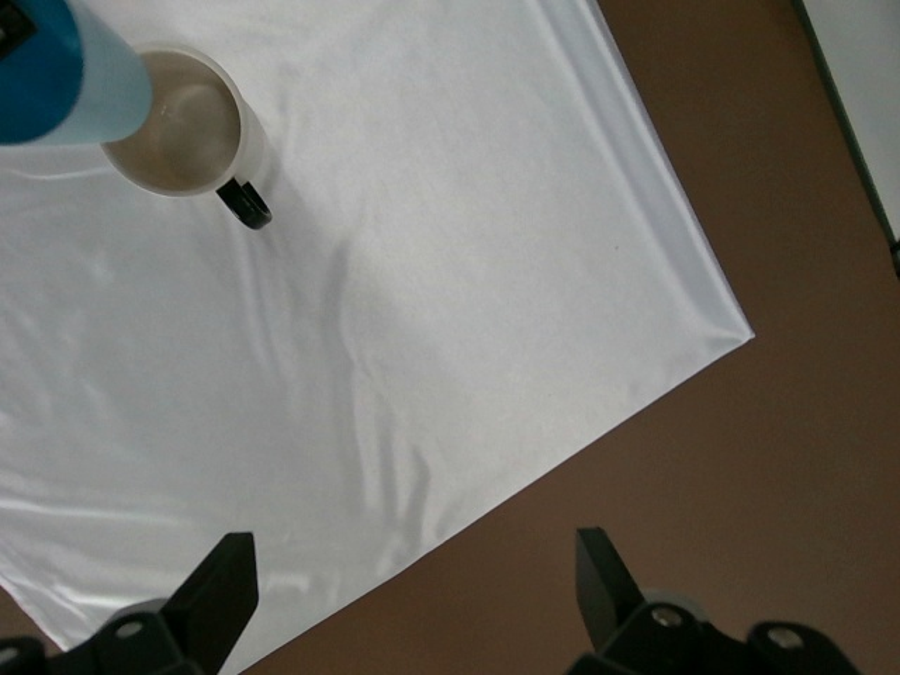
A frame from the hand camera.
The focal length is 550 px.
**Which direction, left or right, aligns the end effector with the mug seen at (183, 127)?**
left

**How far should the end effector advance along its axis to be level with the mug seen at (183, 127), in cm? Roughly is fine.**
28

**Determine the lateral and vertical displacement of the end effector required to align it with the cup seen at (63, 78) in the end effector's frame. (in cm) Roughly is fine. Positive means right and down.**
[-16, -17]

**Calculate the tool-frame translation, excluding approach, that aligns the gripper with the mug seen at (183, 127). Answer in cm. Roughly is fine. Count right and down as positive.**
[-20, -19]

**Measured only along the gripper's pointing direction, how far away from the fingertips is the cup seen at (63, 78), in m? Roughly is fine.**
0.10

